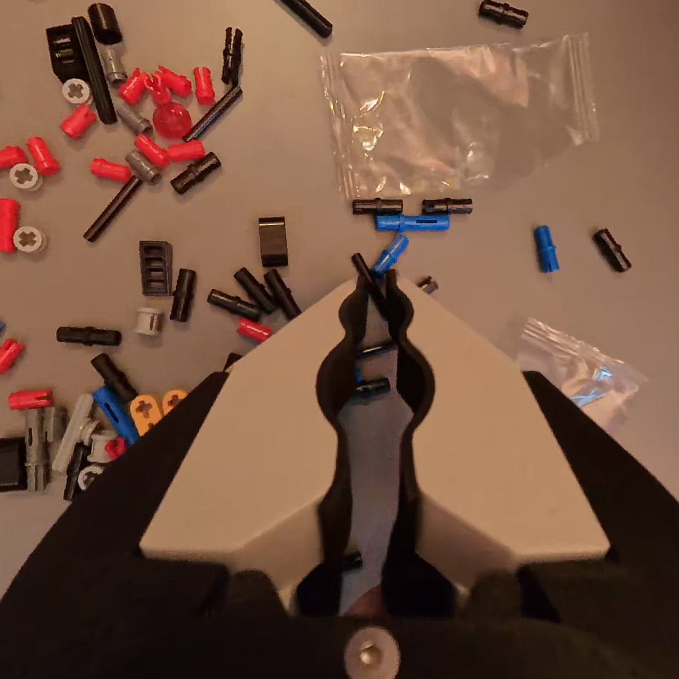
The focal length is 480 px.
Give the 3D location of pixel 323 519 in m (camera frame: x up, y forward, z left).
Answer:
(-0.026, 0.071, 0.002)

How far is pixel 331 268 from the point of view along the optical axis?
0.155m

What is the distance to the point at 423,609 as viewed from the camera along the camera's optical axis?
0.156 meters

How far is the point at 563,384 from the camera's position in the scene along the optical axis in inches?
6.08

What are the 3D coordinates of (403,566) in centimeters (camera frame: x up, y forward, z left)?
(-7.3, 15.6, -2.2)

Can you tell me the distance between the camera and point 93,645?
0.057m

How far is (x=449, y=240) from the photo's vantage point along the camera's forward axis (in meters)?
0.156

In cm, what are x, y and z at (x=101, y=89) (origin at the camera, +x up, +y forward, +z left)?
(7.4, 14.6, 6.9)

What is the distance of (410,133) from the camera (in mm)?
154

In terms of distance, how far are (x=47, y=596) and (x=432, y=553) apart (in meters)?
0.051

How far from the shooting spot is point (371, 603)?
15.6cm

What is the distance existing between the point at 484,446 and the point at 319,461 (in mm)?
27

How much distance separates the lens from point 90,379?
0.497 ft

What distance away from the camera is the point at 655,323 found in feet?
0.523
